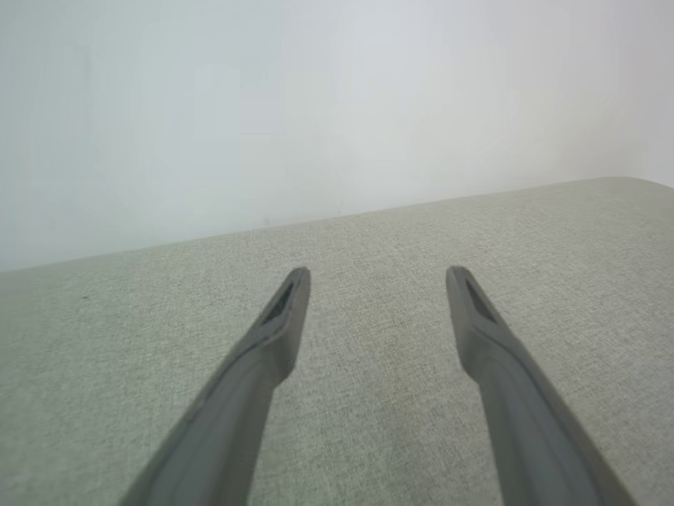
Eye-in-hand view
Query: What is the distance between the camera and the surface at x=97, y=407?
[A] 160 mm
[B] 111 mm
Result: A
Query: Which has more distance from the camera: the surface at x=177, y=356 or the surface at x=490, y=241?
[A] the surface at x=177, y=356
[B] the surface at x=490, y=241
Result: B
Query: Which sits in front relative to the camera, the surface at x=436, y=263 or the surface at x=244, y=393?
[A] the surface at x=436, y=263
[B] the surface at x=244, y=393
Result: B
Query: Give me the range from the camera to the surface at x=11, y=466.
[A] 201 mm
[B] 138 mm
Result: B
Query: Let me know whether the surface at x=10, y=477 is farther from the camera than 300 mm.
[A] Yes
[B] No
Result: B
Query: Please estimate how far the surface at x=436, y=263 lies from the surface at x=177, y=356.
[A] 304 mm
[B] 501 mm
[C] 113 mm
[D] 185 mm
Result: D
